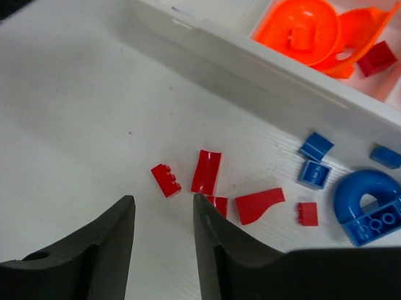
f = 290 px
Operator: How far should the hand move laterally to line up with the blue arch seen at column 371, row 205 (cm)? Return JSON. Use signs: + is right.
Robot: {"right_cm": 13.3}
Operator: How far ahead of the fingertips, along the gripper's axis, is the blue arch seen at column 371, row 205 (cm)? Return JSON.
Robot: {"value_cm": 1.4}
